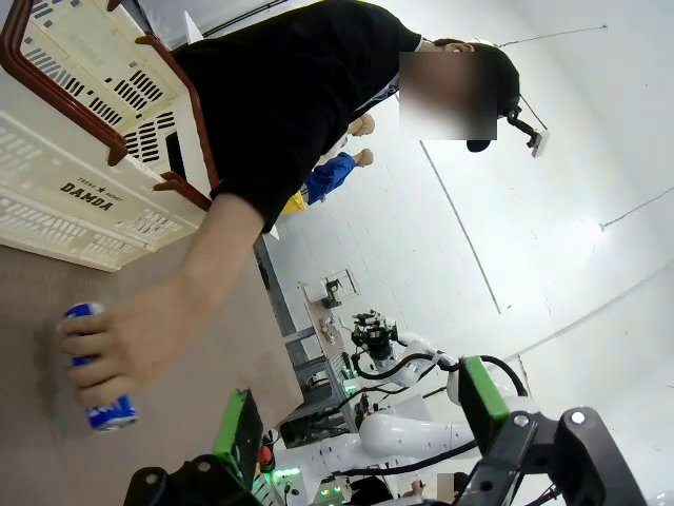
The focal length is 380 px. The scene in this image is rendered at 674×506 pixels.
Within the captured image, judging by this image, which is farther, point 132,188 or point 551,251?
point 551,251

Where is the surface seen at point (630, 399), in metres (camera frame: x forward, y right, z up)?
(3.255, 3.485, -1.595)

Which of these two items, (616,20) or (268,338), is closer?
(268,338)

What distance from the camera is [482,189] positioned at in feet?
13.608

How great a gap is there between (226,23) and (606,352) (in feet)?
19.521

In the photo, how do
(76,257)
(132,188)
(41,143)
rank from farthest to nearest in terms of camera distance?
(76,257), (132,188), (41,143)

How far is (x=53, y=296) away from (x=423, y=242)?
13.482 ft

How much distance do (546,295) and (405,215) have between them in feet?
6.166

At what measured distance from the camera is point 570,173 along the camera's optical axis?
12.855 feet

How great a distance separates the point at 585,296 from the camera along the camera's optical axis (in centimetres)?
372.7

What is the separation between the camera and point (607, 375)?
3.455m

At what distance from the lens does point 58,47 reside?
326 mm

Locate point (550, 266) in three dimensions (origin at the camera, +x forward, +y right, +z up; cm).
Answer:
(388.6, 251.7, -5.1)

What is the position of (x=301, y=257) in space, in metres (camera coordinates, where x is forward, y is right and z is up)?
(4.490, -0.339, 0.047)

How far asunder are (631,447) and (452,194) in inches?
148.65

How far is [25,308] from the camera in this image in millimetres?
324

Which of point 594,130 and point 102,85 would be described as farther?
point 594,130

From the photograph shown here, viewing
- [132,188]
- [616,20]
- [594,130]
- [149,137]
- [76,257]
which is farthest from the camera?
[594,130]

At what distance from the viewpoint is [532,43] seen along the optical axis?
4.095 meters

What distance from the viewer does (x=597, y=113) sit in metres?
3.804

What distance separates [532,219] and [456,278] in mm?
1155

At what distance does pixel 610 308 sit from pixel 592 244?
0.792 m

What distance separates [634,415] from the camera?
124.46 inches
